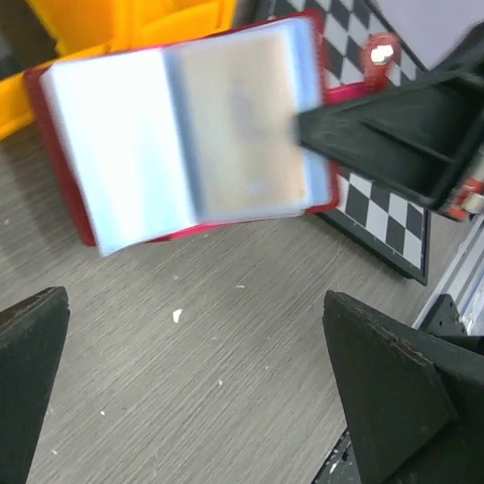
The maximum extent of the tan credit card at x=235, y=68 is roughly 9.3 centimetres.
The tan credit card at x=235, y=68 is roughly 5.7 centimetres across.
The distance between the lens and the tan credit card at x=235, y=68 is 21.9 centimetres.
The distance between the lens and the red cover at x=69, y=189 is 23.6 centimetres.
